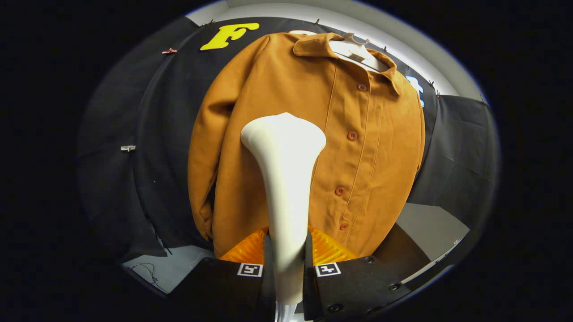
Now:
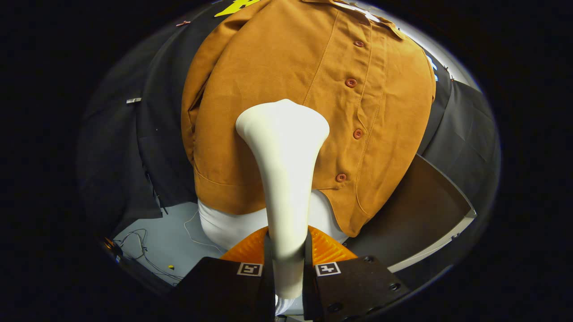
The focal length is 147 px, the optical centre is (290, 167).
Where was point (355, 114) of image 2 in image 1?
[342, 214]
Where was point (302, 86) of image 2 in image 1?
hidden
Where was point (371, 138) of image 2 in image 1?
[356, 226]
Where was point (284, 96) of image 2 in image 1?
hidden
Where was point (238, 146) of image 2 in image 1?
hidden
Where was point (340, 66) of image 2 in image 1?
[331, 172]
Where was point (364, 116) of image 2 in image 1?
[349, 213]
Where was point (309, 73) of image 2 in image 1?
hidden
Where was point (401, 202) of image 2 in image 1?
[383, 259]
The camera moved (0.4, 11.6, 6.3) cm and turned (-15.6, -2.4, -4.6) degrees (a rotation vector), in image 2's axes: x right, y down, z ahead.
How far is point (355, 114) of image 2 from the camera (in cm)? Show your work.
Match in image 1: (342, 214)
Lens distortion: too large to triangulate
Estimated depth ≈ 17.1 cm
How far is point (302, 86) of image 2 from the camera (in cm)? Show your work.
Match in image 1: hidden, so can't triangulate
Estimated depth ≈ 16.4 cm
